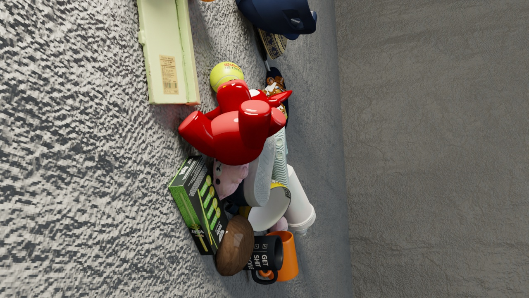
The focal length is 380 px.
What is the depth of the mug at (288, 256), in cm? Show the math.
Edges: (278, 230), (278, 281)
Physical size ≈ 12.2 cm
Apparent size = 281 − 230 = 51 px
Depth = focal length × physical size ÷ apparent size = 380 × 12.2 ÷ 51 = 90.9 cm
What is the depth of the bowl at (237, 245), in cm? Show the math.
Edges: (246, 218), (224, 276)
Physical size ≈ 11.6 cm
Apparent size = √((246 − 224)² + (276 − 218)²) = 62 px
Depth = focal length × physical size ÷ apparent size = 380 × 11.6 ÷ 62 = 71.1 cm
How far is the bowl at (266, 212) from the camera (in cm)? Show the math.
Edges: (249, 222), (289, 191)
Physical size ≈ 10.9 cm
Apparent size = √((289 − 249)² + (222 − 191)²) = 51 px
Depth = focal length × physical size ÷ apparent size = 380 × 10.9 ÷ 51 = 81.2 cm
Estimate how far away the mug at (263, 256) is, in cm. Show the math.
Edges: (263, 235), (263, 284)
Physical size ≈ 10.3 cm
Apparent size = 284 − 235 = 49 px
Depth = focal length × physical size ÷ apparent size = 380 × 10.3 ÷ 49 = 79.9 cm
